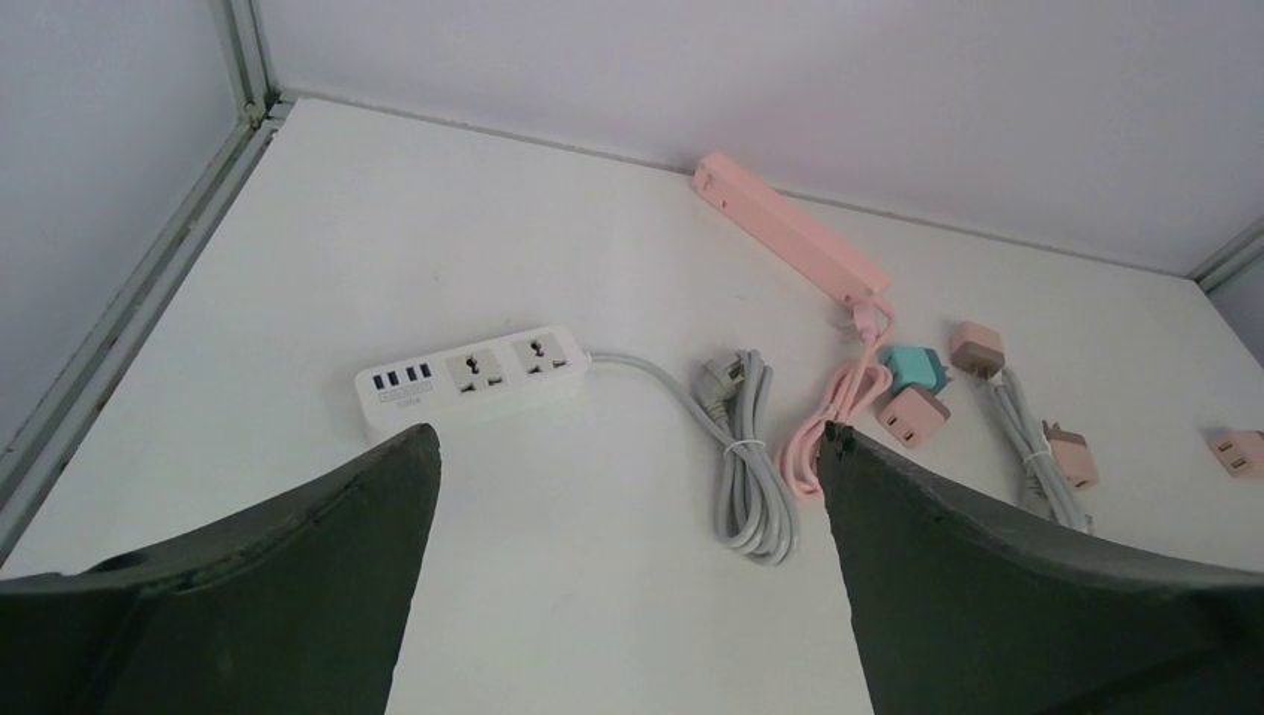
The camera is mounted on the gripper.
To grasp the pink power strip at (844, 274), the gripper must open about 4.7 cm.
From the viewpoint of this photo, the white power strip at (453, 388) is 43.6 cm away.
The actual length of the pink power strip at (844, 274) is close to 22.2 cm.
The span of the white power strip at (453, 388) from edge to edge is 5.5 cm.
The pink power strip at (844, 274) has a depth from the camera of 61.0 cm.
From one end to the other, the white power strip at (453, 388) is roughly 15.9 cm.
